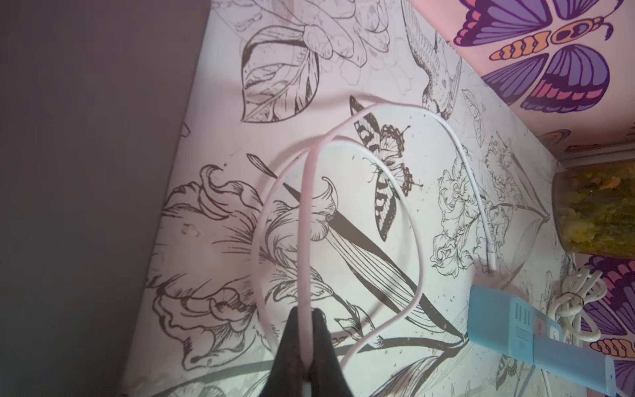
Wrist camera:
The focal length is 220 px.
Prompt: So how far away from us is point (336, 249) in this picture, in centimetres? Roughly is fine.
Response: 14 centimetres.

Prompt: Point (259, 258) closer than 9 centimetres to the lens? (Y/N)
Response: N.

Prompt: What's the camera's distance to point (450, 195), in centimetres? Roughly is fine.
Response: 21 centimetres.

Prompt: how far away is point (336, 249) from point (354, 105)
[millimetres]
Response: 93 millimetres.

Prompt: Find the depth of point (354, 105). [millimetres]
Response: 156 millimetres.

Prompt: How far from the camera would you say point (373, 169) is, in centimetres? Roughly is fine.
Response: 16 centimetres.

